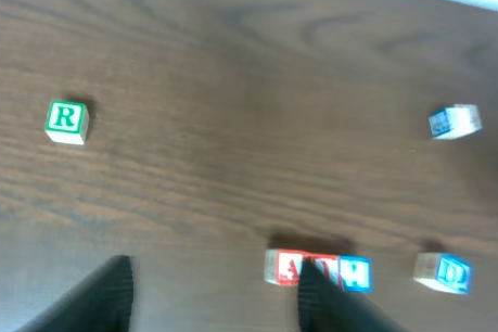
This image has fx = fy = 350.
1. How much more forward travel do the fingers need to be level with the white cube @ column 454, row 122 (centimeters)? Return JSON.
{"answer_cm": 30.0}
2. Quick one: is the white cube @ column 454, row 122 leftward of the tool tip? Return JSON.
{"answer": false}
